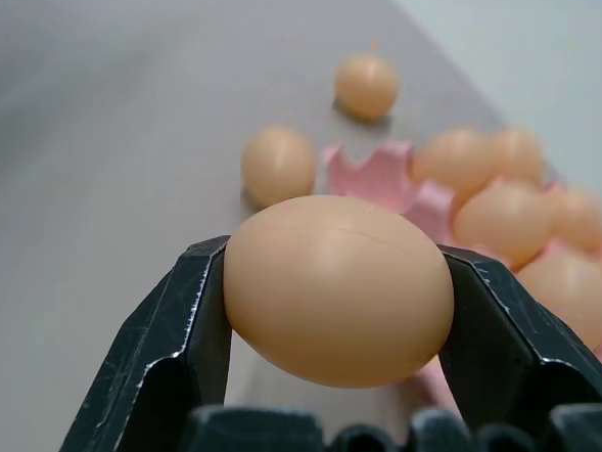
Looking through the camera, pixel (x=586, y=202) is about 19.6 cm away.
In camera coordinates, pixel (x=475, y=320) has a depth of 7.3 cm.
Checking pixel (x=371, y=280) against pixel (x=261, y=138), the one with less depth is pixel (x=371, y=280).
Between pixel (x=371, y=280) and pixel (x=324, y=98), the distance is 25.3 cm.
From the lens, pixel (x=413, y=168) is about 22.2 cm away.
